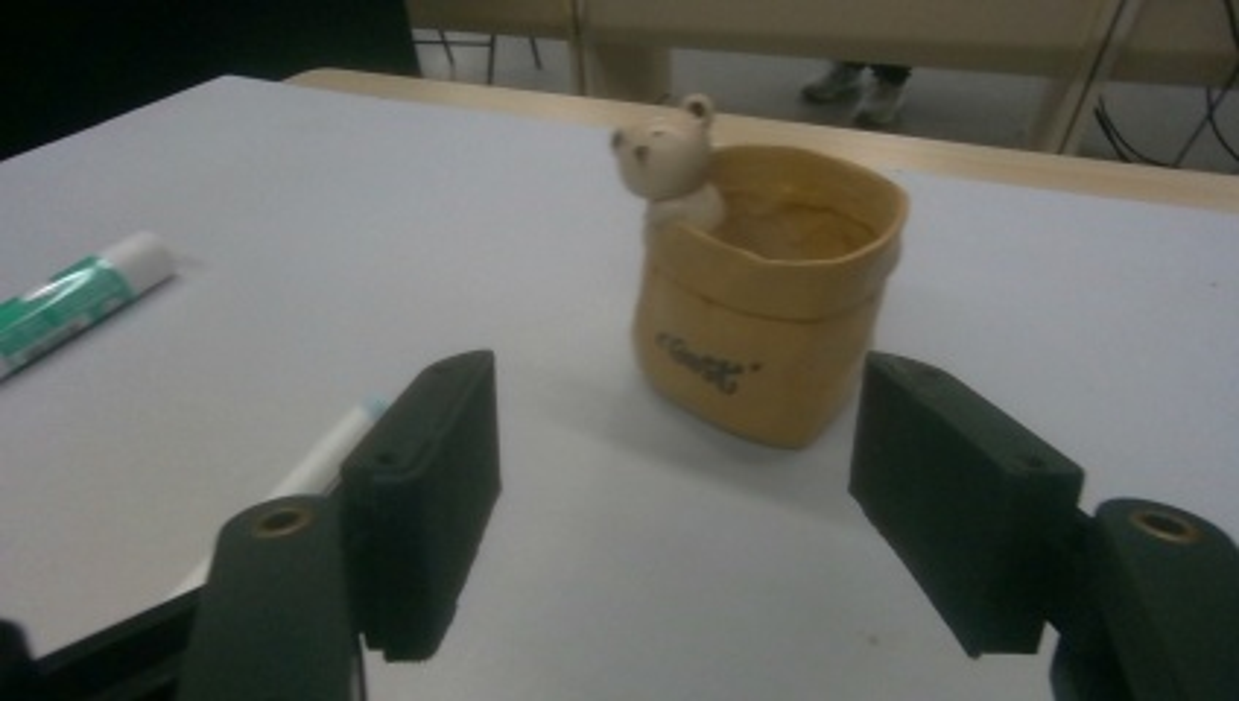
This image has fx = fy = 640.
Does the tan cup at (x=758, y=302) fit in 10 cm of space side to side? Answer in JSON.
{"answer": true}
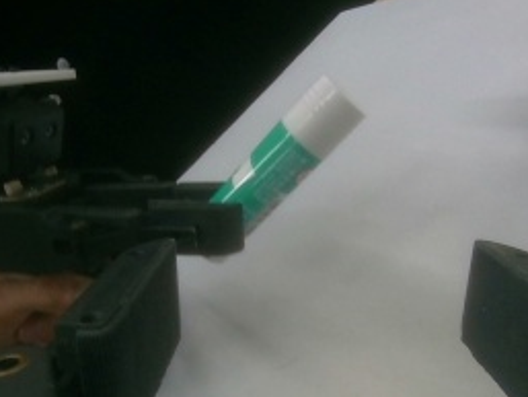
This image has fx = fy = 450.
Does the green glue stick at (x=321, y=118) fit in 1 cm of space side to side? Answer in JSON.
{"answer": false}
